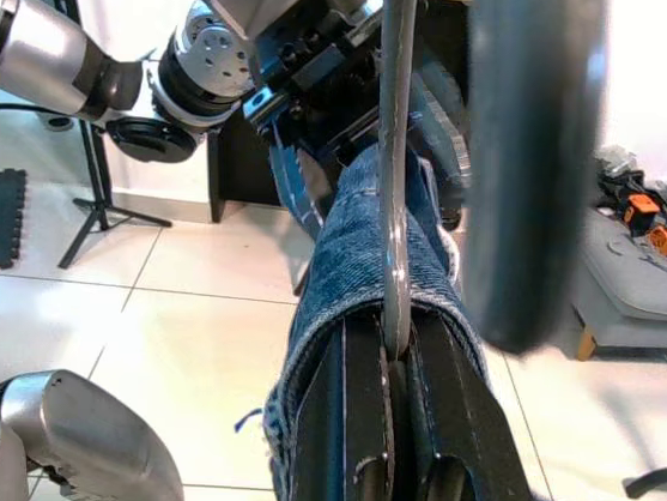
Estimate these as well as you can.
Point (99, 82) has a depth from the camera of 14 inches.
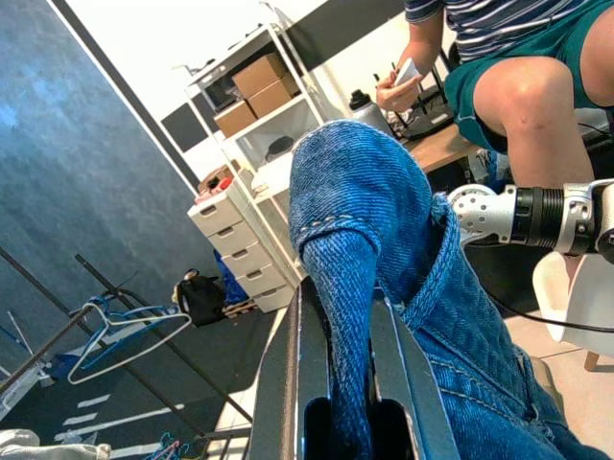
Point (568, 104) has a depth from the camera of 25 inches.
